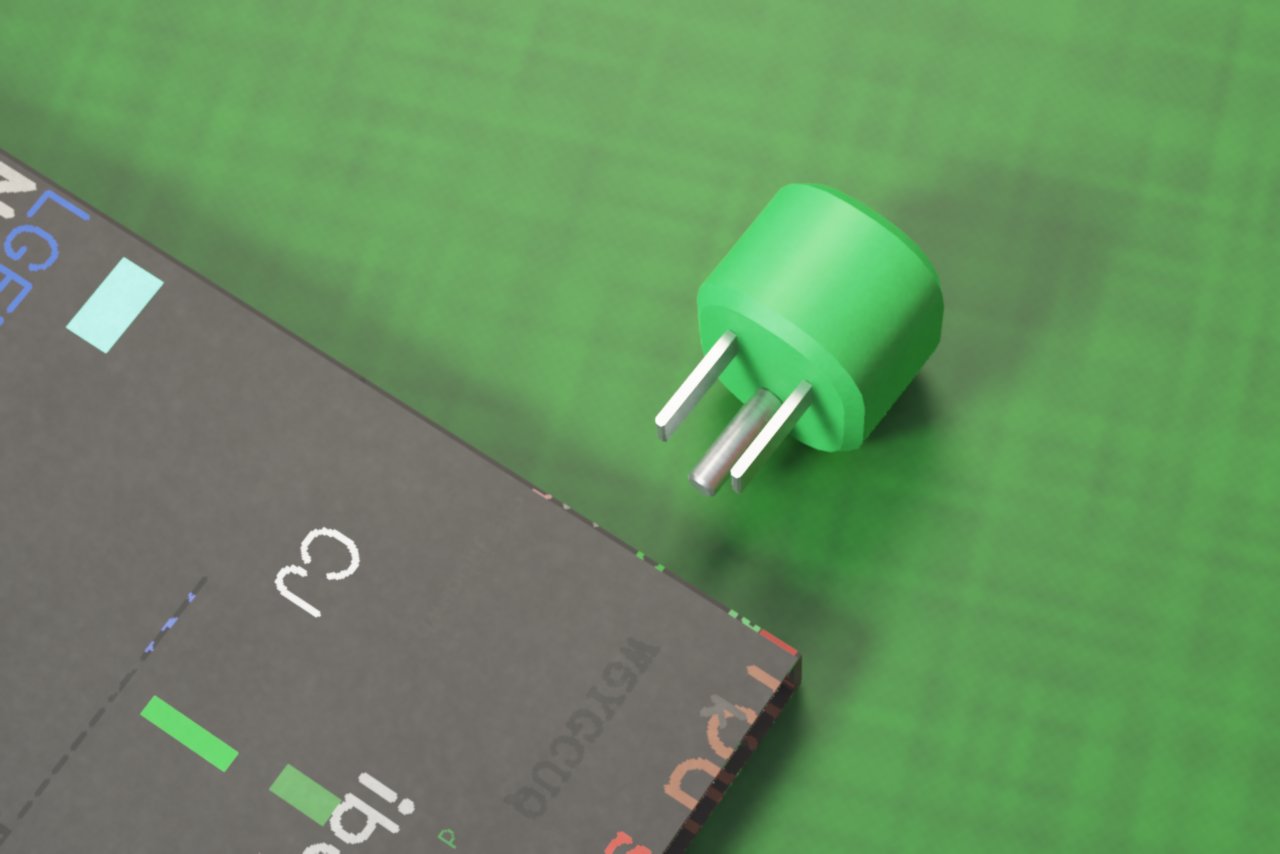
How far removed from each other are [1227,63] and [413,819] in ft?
0.553

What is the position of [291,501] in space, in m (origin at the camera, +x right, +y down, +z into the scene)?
(-0.048, 0.010, 0.396)

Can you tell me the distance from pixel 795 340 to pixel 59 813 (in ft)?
0.383

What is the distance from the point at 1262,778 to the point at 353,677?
0.408ft

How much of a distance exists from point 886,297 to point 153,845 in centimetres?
12.2

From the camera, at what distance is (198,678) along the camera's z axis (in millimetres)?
386

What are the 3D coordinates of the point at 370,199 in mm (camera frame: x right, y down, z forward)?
(-41, -34, 429)

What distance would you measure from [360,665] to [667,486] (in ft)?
0.174

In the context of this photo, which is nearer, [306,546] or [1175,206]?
[306,546]

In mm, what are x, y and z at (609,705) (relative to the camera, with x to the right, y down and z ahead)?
(-4, 37, 382)

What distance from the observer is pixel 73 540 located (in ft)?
1.296

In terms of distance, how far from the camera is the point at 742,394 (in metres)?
0.407

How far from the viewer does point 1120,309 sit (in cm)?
41.6

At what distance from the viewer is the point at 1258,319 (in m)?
0.414

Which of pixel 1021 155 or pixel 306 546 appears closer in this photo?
pixel 306 546

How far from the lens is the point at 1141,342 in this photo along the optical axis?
1.356 feet

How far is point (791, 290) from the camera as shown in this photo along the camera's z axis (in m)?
0.380

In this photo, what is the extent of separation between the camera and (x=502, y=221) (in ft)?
1.398

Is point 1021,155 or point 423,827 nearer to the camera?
point 423,827

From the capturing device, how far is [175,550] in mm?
394

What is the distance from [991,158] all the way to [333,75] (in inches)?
3.99
